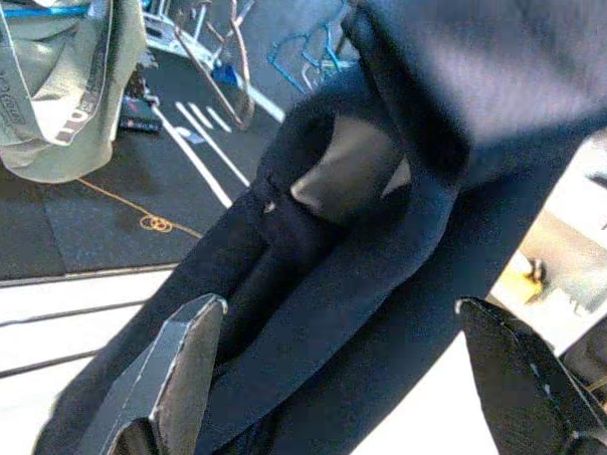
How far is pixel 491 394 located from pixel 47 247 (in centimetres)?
119.7

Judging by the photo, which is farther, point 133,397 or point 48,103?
point 48,103

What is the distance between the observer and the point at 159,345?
8.3 cm

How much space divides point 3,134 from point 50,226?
2.650 feet

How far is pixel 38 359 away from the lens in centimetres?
84.4

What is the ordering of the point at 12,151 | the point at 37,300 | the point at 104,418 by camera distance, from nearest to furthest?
the point at 104,418 → the point at 12,151 → the point at 37,300

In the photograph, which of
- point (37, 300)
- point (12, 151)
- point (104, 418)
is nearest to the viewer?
point (104, 418)

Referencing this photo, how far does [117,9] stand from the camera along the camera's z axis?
1.600ft

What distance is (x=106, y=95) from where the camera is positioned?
511mm

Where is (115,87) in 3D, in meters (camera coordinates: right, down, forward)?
(-0.236, -0.175, 0.515)

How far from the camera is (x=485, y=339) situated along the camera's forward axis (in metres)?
0.095

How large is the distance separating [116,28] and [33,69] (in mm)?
113

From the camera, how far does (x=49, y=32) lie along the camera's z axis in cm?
42.9

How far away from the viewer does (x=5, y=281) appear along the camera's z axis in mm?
938

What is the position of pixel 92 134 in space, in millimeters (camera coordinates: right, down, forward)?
(-263, -117, 514)

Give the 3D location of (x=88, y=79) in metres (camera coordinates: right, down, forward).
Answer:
(-0.253, -0.175, 0.486)

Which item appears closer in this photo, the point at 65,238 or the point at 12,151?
the point at 12,151

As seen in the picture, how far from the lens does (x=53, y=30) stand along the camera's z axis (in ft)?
1.420

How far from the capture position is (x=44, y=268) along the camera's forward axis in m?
1.003

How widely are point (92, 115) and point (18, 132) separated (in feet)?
0.297

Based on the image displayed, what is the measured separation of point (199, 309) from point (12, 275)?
1.081 meters

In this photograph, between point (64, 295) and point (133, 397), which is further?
point (64, 295)
